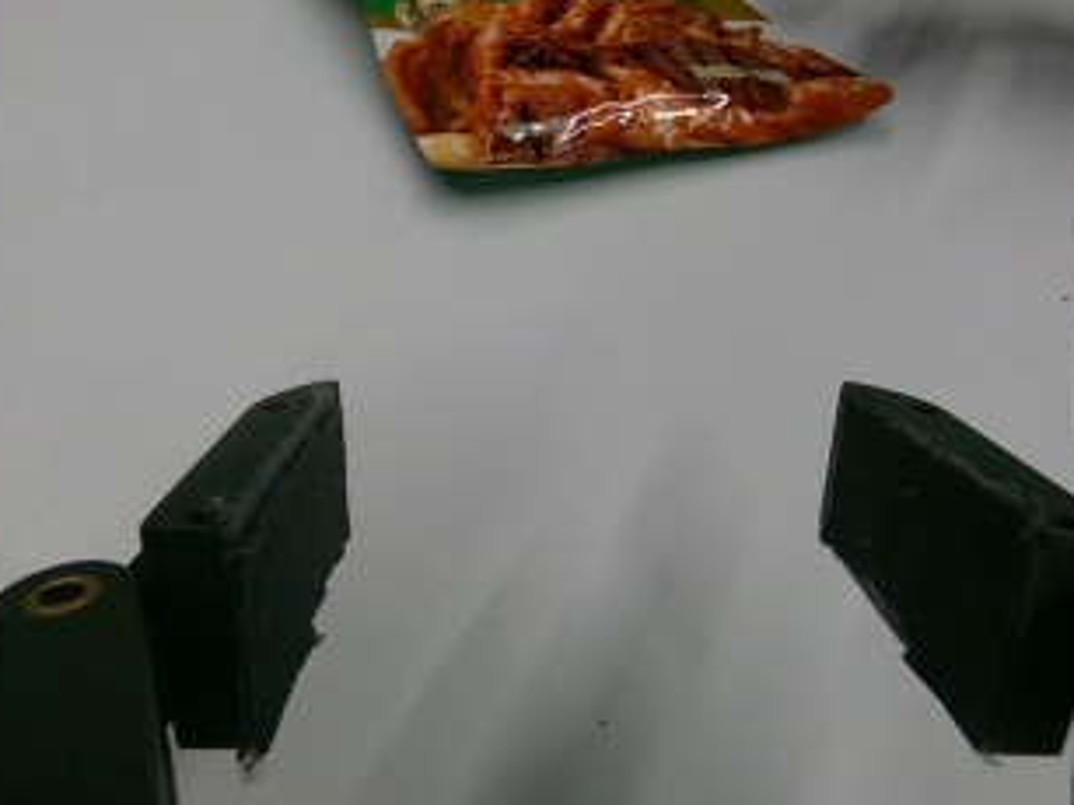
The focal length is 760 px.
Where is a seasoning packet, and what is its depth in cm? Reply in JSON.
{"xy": [561, 64], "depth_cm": 24.4}
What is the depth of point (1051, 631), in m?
0.069
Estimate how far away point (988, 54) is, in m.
0.309
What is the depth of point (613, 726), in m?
0.132
